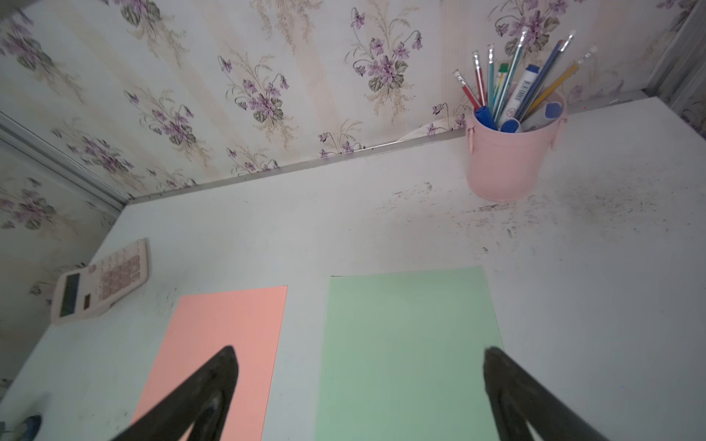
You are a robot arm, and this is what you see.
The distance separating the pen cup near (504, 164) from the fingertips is 30.9 cm.
